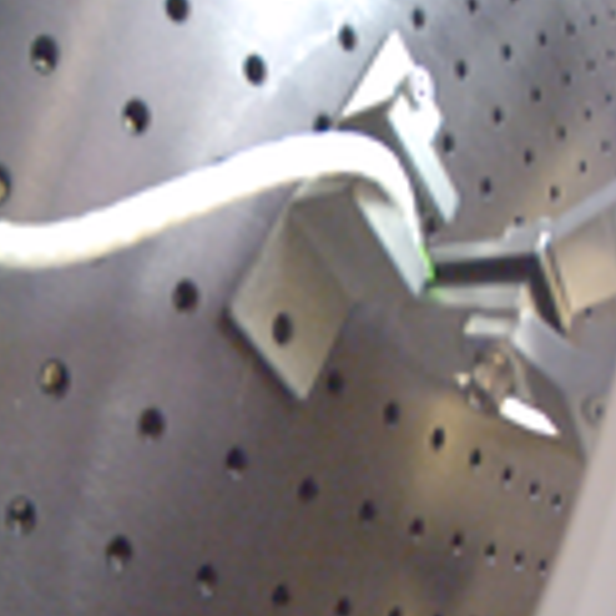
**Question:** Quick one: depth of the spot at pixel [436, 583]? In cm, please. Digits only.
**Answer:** 18.4

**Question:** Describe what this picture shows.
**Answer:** A thick white cable curves over a perforated metal surface to a set of metal brackets and other hardware.

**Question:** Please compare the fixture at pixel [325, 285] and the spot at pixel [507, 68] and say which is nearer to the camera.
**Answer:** fixture at pixel [325, 285]

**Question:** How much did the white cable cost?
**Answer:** Can't tell from the photo

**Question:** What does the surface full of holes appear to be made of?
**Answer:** Metal

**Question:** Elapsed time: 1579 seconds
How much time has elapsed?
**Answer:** 1579 seconds

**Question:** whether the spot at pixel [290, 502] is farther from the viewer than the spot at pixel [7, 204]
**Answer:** yes

